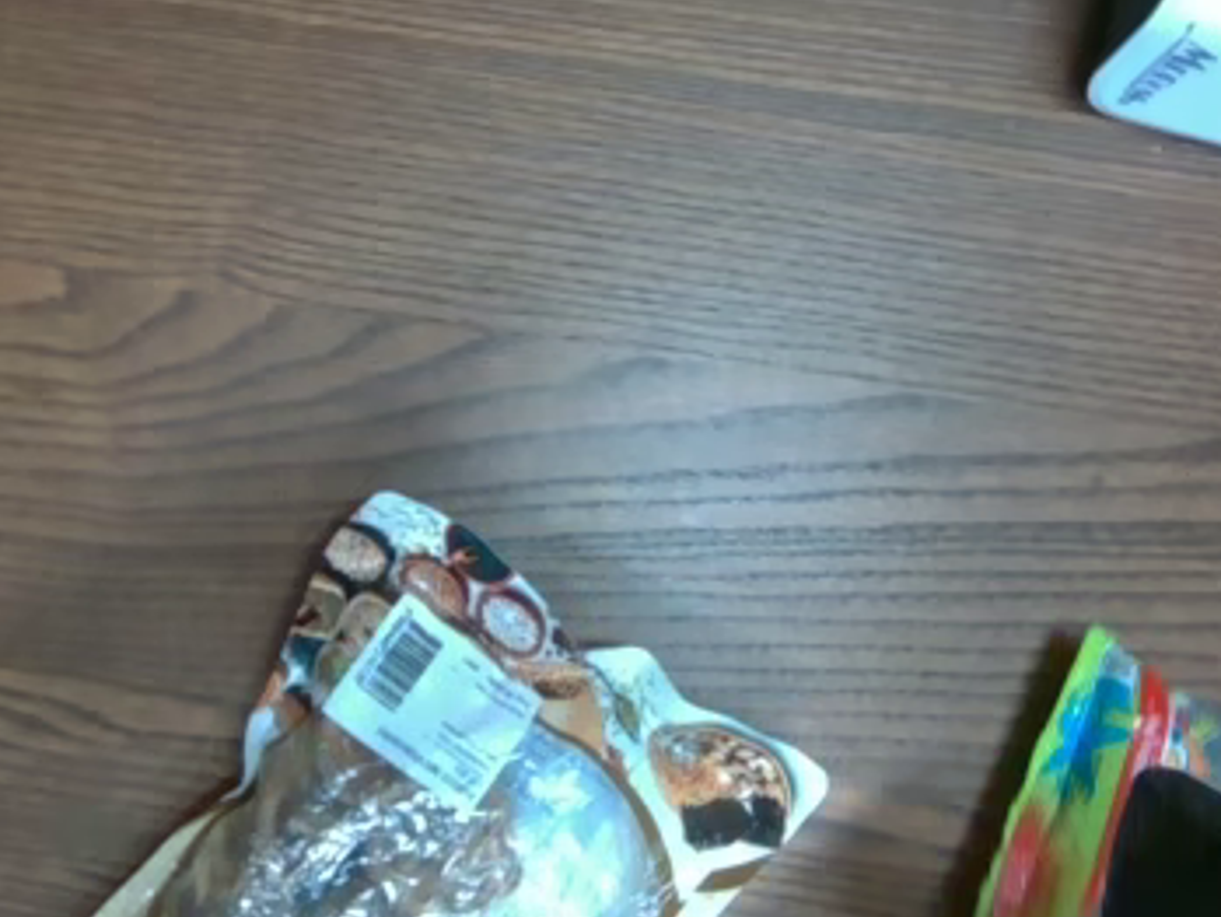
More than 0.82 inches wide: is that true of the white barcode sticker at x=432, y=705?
Yep.
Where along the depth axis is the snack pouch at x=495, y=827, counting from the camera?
The camera is 11.9 inches from the snack pouch at x=495, y=827.
